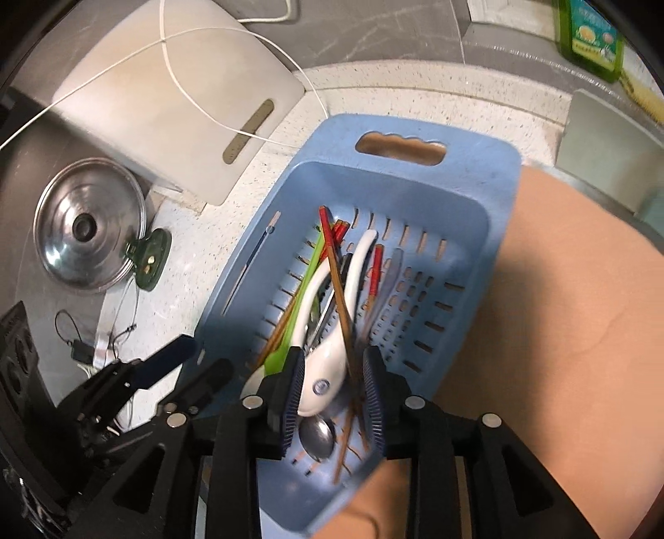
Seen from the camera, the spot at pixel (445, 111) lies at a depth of 241 mm.
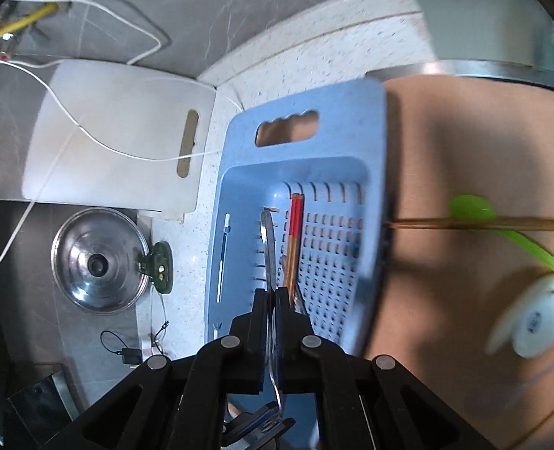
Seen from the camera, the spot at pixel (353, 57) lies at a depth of 214 mm.
